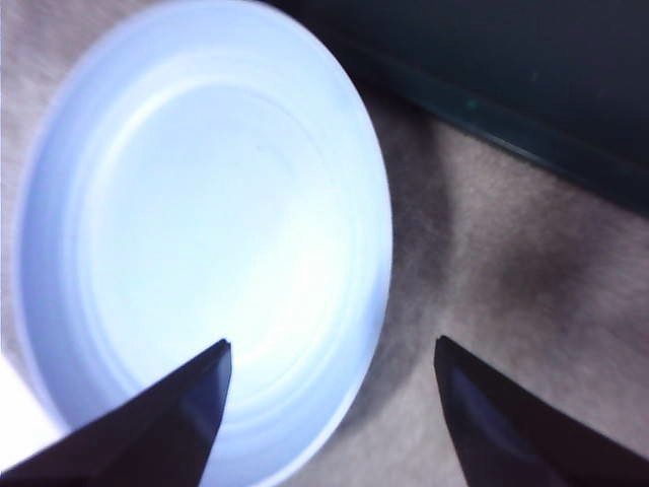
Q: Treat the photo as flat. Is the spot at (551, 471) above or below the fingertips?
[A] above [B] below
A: B
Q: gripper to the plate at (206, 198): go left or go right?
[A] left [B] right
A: A
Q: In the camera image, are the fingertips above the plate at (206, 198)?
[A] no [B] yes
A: A
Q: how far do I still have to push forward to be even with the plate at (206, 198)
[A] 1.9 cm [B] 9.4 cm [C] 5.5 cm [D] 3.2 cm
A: B
